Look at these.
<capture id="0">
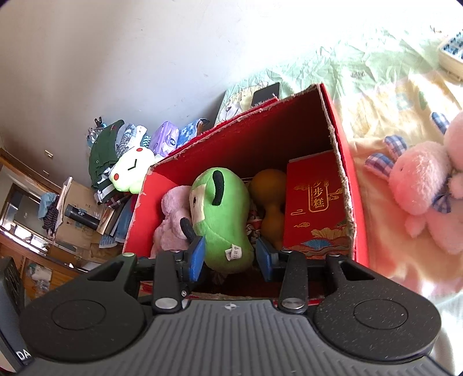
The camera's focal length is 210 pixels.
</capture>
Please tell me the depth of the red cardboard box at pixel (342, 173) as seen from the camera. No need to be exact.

5 inches

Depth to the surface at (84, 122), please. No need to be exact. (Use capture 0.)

34 inches

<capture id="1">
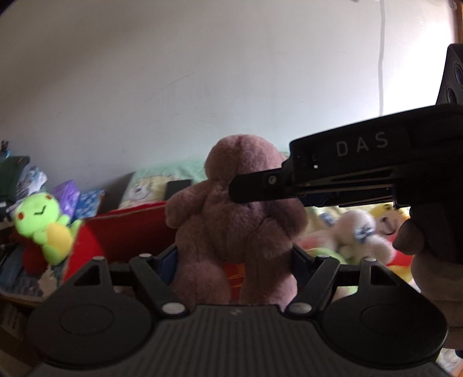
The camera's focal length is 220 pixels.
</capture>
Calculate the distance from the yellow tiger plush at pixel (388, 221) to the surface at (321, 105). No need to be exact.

18 inches

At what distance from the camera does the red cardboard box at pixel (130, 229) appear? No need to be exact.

12 inches

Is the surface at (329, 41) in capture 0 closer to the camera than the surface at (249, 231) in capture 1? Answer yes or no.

no

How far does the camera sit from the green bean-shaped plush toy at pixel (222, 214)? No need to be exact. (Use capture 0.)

9 inches

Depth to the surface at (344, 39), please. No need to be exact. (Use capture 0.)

15 inches

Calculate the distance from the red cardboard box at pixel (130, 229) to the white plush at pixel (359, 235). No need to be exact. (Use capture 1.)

13 inches

